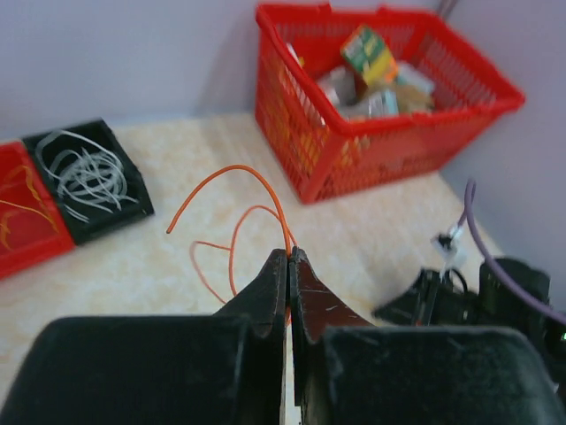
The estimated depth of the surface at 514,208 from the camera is 29.9 inches.
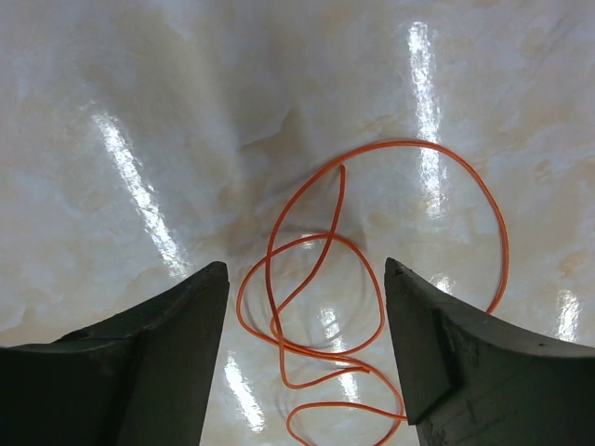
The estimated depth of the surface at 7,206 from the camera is 5.6 inches.
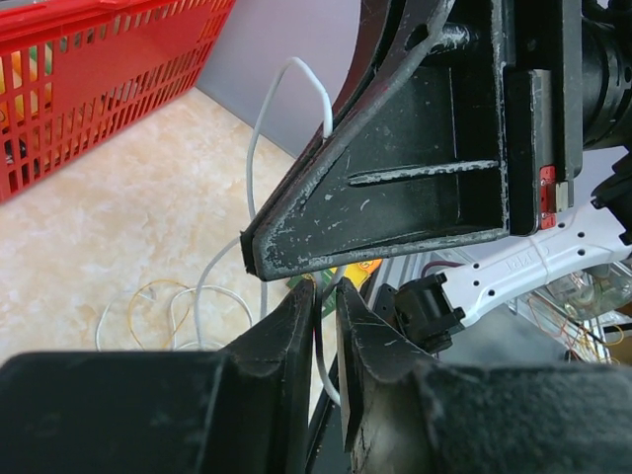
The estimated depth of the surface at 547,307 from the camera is 33.7 inches.
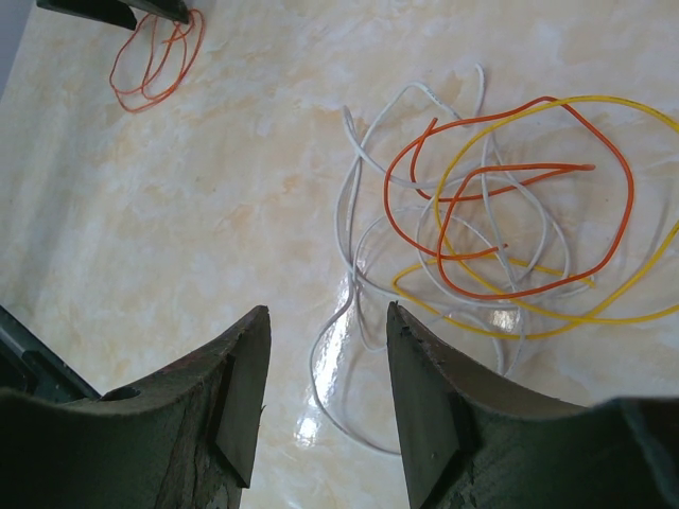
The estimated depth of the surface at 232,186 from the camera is 12.1 inches.
